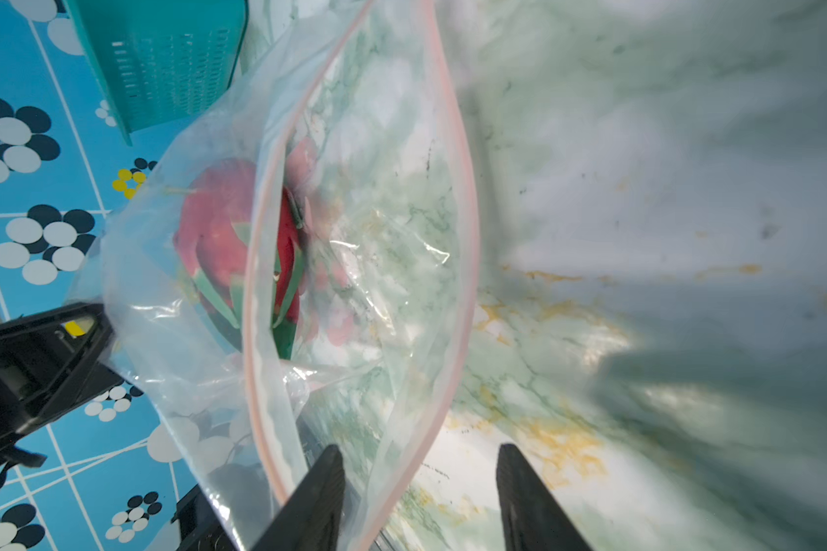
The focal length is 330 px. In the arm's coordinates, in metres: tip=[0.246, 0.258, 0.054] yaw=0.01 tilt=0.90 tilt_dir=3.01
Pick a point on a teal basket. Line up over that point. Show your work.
Teal basket: at (158, 37)
Spot straight below the gripper: (515, 392)
Offset right in the picture ≈ -0.275 m
Offset up in the picture ≈ 0.148 m
Picture right, in the arm's axes = (cos(yaw), sin(yaw)) = (cos(0.01), sin(0.01)) = (1.000, 0.010)
Picture up, in the arm's axes = (-sin(yaw), cos(yaw)) = (-0.010, 1.000)
Move = offset right × picture right + offset up × picture up = -0.275 × (1.000, 0.010) + 0.148 × (-0.010, 1.000) = (-0.276, 0.145) m
Goal = tip + move = (0.246, 0.258) + (-0.276, 0.145) = (-0.030, 0.403) m
Distance to move = √((-0.276)² + 0.145²) = 0.312 m
Lined up before moving (within 0.02 m)? 0.312 ≥ 0.02, so no
